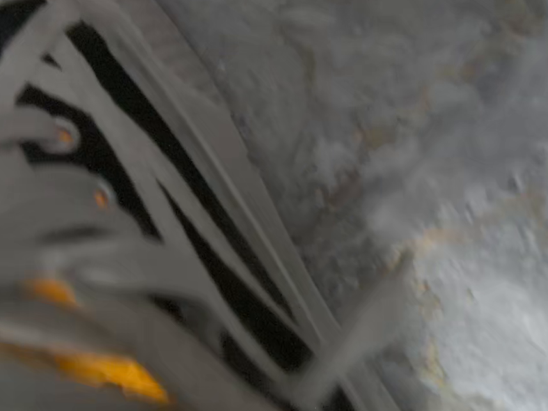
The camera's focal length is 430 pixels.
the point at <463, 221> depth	6 inches.
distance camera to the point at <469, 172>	5 inches.
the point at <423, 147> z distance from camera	5 inches.
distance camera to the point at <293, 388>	3 inches.
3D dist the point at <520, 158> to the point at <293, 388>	4 inches.
